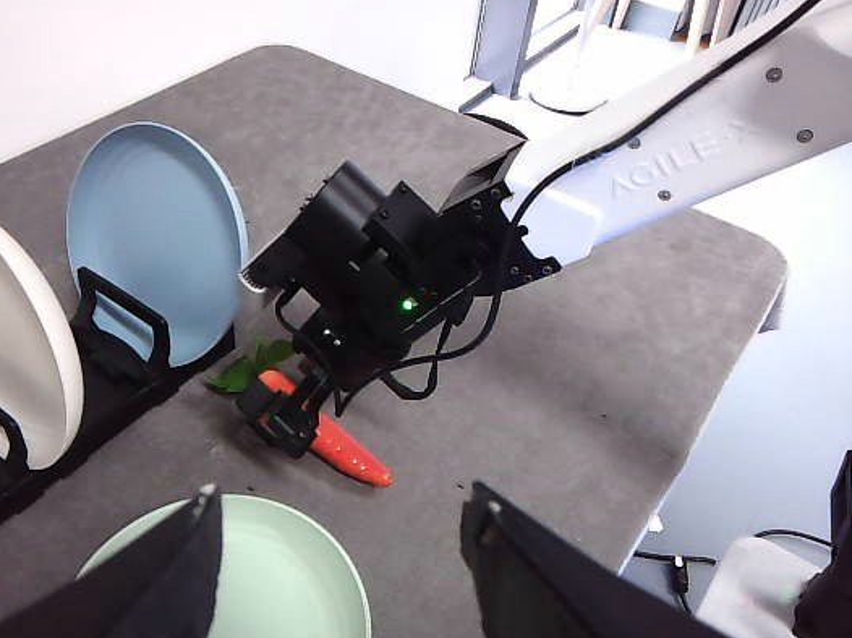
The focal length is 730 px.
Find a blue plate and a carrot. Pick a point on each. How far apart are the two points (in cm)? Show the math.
Blue plate: pixel (156, 217), depth ≈ 63.0 cm
Carrot: pixel (336, 444), depth ≈ 58.4 cm
Gap in the image plane ≈ 24.4 cm
Depth gap = 63.0 - 58.4 = 4.6 cm
Straight-line distance = √(gap in the image plane² + depth gap²) = √(24.4² + 4.6²) = 24.8 cm
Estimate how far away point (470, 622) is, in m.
0.511
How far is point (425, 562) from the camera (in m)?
0.540
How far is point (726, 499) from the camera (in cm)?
160.1
